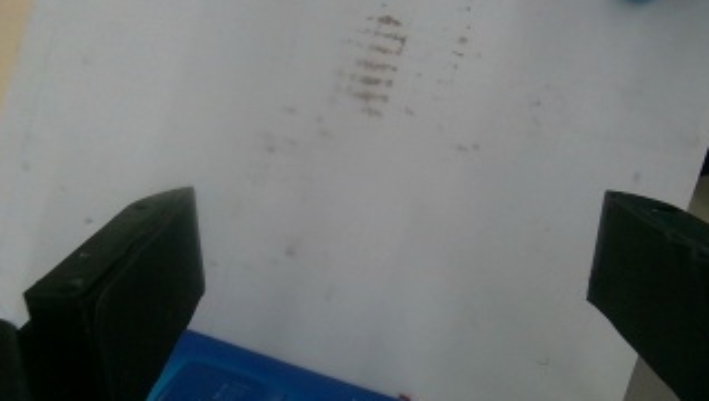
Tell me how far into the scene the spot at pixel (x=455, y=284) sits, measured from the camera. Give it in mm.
360 mm.
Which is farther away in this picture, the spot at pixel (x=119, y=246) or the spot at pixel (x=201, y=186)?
The spot at pixel (x=201, y=186).
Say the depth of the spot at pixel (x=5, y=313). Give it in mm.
390 mm.
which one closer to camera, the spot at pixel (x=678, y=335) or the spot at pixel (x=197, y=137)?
The spot at pixel (x=678, y=335).
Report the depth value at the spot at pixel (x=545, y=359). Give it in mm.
360 mm.
